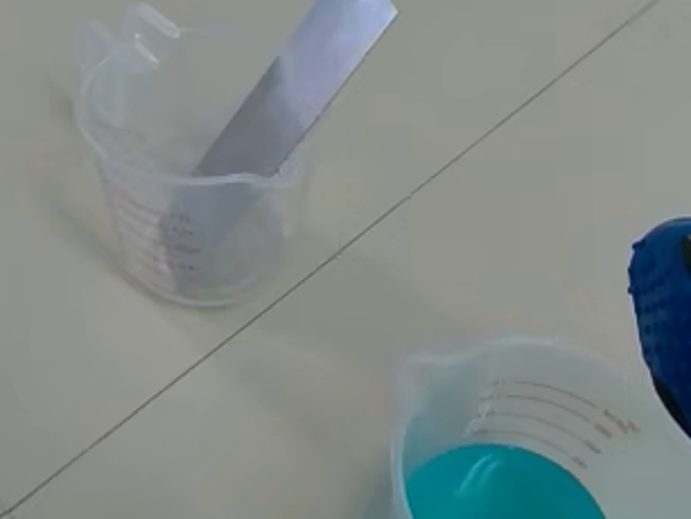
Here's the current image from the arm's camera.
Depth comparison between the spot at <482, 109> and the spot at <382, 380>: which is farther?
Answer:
The spot at <482, 109>.
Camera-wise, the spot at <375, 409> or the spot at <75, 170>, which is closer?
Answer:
The spot at <375, 409>.
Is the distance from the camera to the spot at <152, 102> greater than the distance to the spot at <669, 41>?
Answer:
No.
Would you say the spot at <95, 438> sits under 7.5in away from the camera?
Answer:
No.
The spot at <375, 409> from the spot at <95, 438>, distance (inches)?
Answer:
Approximately 4in.
